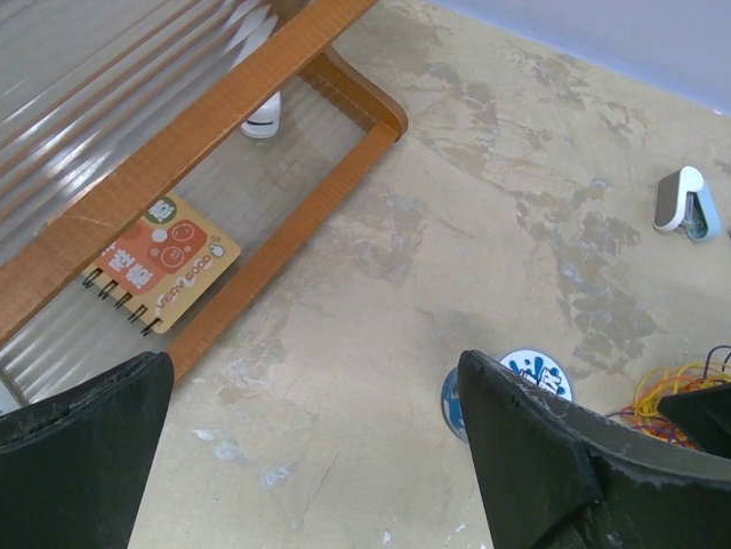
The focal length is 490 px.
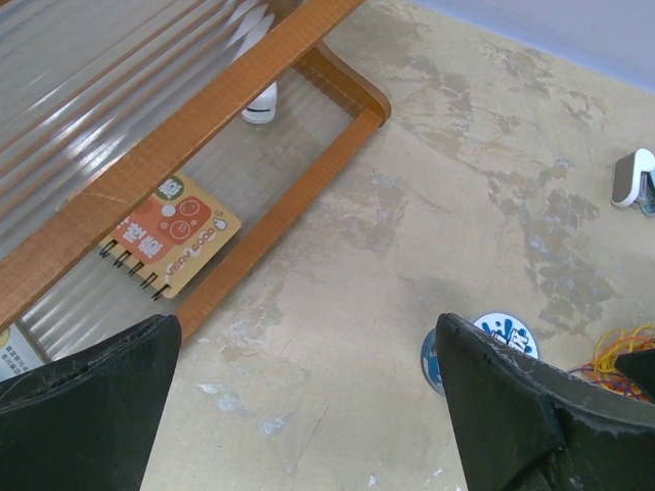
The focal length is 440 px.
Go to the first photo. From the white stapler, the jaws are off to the left as seen in the photo.
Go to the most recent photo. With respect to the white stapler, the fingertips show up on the left side of the frame.
